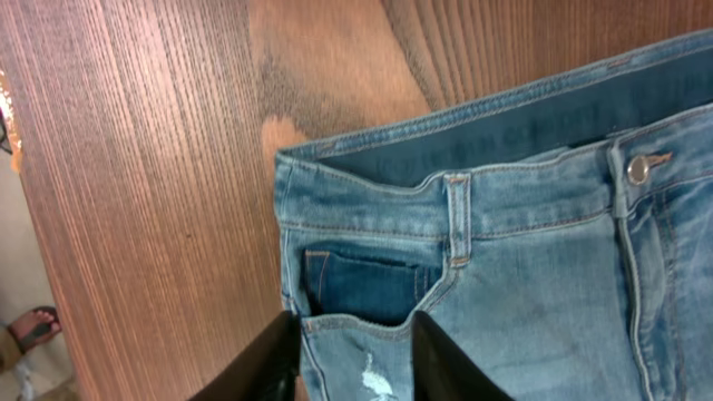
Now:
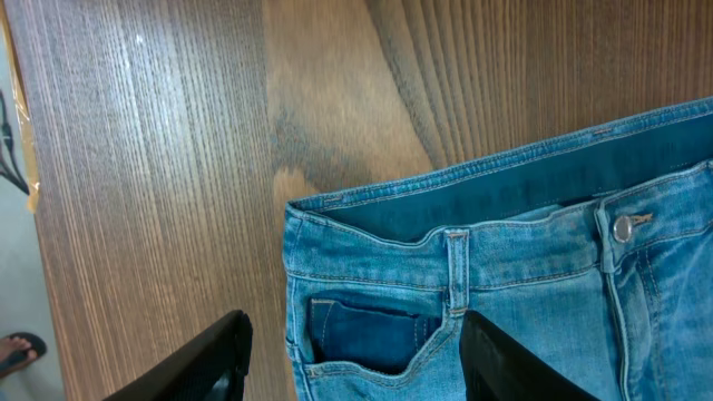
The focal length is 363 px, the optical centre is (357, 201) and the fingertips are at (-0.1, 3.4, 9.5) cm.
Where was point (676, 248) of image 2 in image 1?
[697, 191]
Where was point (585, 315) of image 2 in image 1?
[595, 264]
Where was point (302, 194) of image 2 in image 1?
[292, 142]
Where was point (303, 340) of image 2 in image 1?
[299, 293]
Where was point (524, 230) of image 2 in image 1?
[529, 173]
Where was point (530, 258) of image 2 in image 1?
[537, 204]
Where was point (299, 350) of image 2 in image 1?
[294, 304]
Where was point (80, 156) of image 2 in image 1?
[60, 111]
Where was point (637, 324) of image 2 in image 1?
[651, 272]
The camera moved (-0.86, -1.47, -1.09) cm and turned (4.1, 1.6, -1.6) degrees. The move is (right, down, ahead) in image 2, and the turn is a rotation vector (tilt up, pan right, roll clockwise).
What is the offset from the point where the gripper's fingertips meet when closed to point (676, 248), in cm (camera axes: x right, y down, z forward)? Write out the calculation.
Match in image 1: (697, 191)
Lens distortion: small, but the shift is too small to rely on once the turn is undone
Depth by eye ≈ 21.0 cm
Right of the camera ≈ 18.8 cm
Down from the camera ≈ 2.8 cm
Offset = (right, down, depth) − fingertips = (18.8, 2.8, 21.0) − (-0.1, 3.4, 9.5) = (18.9, -0.6, 11.5) cm
Between the fingers? no
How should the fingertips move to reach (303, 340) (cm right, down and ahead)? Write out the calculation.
Match in image 1: (299, 293)
Lens distortion: small
Corrected for the turn = (299, 293) rotated by (-4.1, -1.6, 1.6) degrees = (284, 320)
Disparity in y = 320 − 340 = -20 px
Pixels from centre = 320 − 201 = 119 px
Depth = (focal length × move down − pixels from centre × move ahead) ÷ disparity = (363 × (-1.47) − 119 × (-1.09)) ÷ (-20) = (-533.61 − (-129.71)) ÷ (-20) = -403.9 ÷ (-20) = 20.2 cm
Right of the camera = (x − centre x) × depth ÷ focal length = (303 − 357) × 20.2 ÷ 363 = -3.0 cm
Down from the camera = (y − centre y) × depth ÷ focal length = (340 − 201) × 20.2 ÷ 363 = 7.7 cm
Offset = (right, down, depth) − fingertips = (-3.0, 7.7, 20.2) − (-0.1, 3.4, 9.5) = (-2.9, 4.3, 10.7) cm
Between the fingers? no
